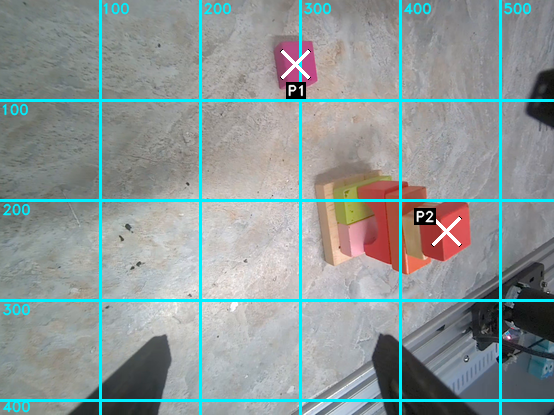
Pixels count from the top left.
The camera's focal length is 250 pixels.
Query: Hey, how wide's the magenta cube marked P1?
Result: ~1.3 inches
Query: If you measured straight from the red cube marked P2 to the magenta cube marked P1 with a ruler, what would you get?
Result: ~6.3 inches
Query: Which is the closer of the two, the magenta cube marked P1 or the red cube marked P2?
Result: the red cube
